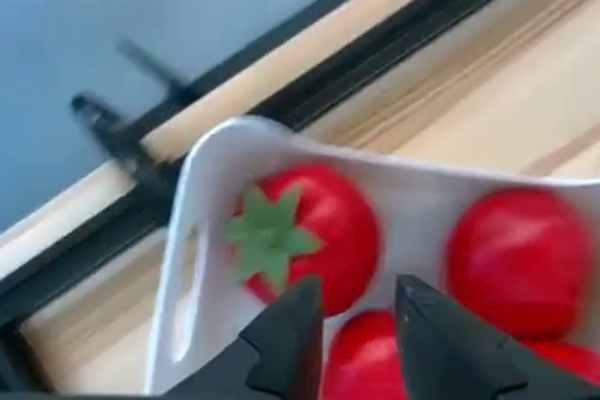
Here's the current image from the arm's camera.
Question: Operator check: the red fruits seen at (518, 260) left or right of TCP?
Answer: right

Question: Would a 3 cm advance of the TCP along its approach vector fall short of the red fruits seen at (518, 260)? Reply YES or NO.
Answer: YES

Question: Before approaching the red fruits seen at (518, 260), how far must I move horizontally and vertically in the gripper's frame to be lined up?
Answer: right by 6.4 cm; down by 2.2 cm

